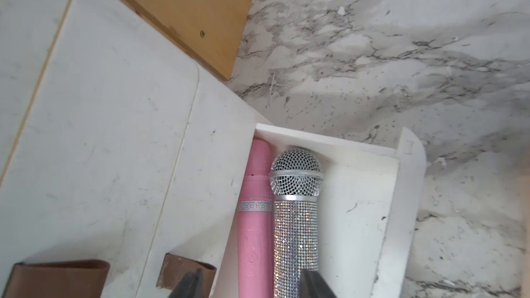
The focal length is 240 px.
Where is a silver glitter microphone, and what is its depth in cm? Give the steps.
Pixel: (296, 219)
Edges: (274, 257), (318, 257)
Size in the image = 318 - 274 = 44 px
Real size ≈ 3.8 cm
Distance from the camera = focal length * real size / size in the image = 240 * 3.8 / 44 = 20.7 cm
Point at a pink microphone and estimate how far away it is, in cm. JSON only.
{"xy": [254, 219], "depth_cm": 23.8}
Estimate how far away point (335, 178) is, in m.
0.246
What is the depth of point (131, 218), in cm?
14.0
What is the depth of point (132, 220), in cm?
14.1
